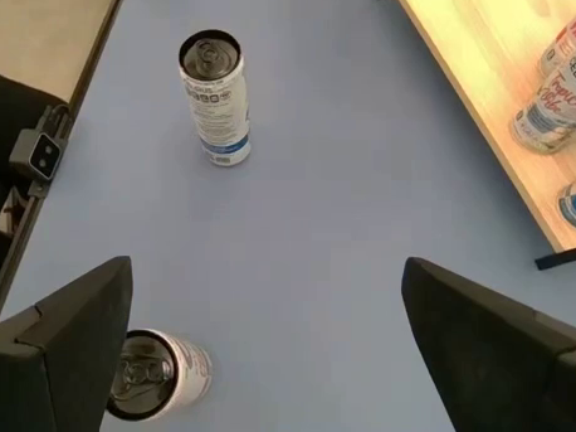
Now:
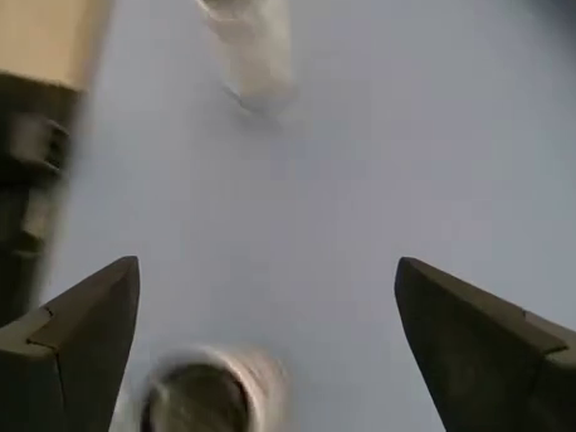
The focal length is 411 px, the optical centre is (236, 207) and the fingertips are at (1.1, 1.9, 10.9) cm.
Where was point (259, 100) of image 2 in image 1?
[221, 145]
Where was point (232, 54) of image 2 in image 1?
[202, 111]
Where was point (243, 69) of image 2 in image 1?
[210, 122]
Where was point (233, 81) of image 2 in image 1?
[201, 129]
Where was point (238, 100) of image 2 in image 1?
[204, 143]
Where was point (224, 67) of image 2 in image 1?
[196, 118]
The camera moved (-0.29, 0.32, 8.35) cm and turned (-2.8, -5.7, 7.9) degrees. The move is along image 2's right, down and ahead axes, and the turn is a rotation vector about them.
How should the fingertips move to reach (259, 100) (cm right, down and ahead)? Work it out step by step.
In image 1: (221, 145)
Lens distortion: small
Corrected for the turn = (221, 145) rotated by (2.8, 5.7, -7.9) degrees = (252, 124)
Shift in y = 124 − 100 = 24 px
Pixels from centre = 124 − 207 = -83 px
Depth = (focal length × move down − pixels from centre × move ahead) / shift = (411 × 0.32 − (-83) × 8.35) / 24 = (131.52 − (-693.05)) / 24 = 824.57 / 24 = 34.4 cm
Right of the camera = (x − centre x) × depth / focal length = (259 − 236) × 34.4 / 411 = 1.9 cm
Down from the camera = (y − centre y) × depth / focal length = (100 − 207) × 34.4 / 411 = -9.0 cm
From the fingertips = (right, down, depth) − fingertips = (1.9, -9.0, 34.4) − (1.1, 1.9, 10.9) = (0.8, -10.9, 23.5) cm
If I closed now, would that point be between the fingertips? no
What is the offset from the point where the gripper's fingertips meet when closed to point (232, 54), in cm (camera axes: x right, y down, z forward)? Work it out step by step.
In image 1: (202, 111)
Lens distortion: small
Corrected for the turn = (202, 111) rotated by (2.8, 5.7, -7.9) degrees = (228, 93)
Shift in y = 93 − 54 = 39 px
Pixels from centre = 93 − 207 = -114 px
Depth = (focal length × move down − pixels from centre × move ahead) / shift = (411 × 0.32 − (-114) × 8.35) / 39 = (131.52 − (-951.9)) / 39 = 1083.42 / 39 = 27.8 cm
Right of the camera = (x − centre x) × depth / focal length = (232 − 236) × 27.8 / 411 = -0.3 cm
Down from the camera = (y − centre y) × depth / focal length = (54 − 207) × 27.8 / 411 = -10.3 cm
From the fingertips = (right, down, depth) − fingertips = (-0.3, -10.3, 27.8) − (1.1, 1.9, 10.9) = (-1.4, -12.2, 16.9) cm
If I closed now, would that point be between the fingertips? no
